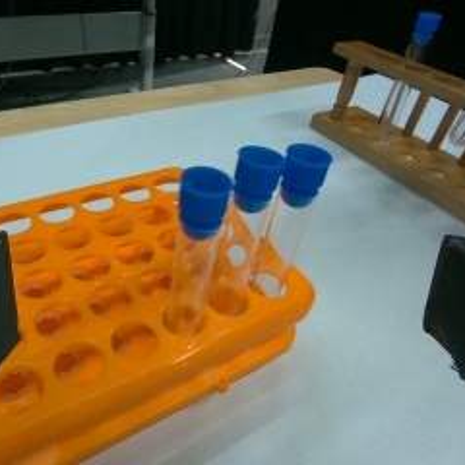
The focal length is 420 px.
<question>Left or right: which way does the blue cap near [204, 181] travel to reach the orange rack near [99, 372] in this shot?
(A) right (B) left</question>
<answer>(B) left</answer>
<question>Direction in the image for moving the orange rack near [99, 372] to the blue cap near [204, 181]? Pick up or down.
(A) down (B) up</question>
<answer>(B) up</answer>
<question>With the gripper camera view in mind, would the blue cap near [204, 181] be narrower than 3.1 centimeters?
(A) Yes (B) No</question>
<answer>(A) Yes</answer>
